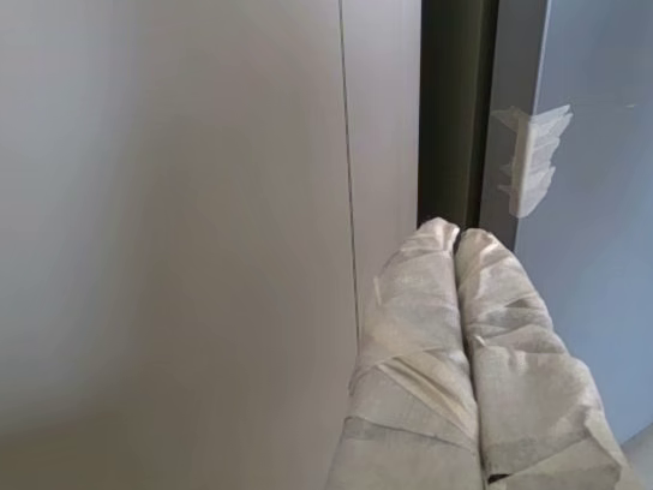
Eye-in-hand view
<question>depth from camera for the point at (222, 201)
I need it in inches. Digits only.</question>
<answer>22</answer>
<question>Is the point at (276, 308) in front of the point at (10, 81), as seen from the camera? Answer yes or no.</question>
<answer>No</answer>
<question>the depth at the point at (48, 266)? I need it in inches. Digits only.</question>
<answer>20</answer>
<question>Estimate the camera's range to the point at (485, 79). I need it in inches. Digits only.</question>
<answer>24</answer>
<question>Depth reading at the point at (556, 72)? I need it in inches. Digits only.</question>
<answer>22</answer>
<question>Check whether the distance from the camera to the point at (535, 103) exceeds 40 inches. Answer yes or no.</question>
<answer>No</answer>
<question>Kindly provide the distance between the point at (10, 81) and the point at (485, 79). I need it in inches. Digits only.</question>
<answer>13</answer>
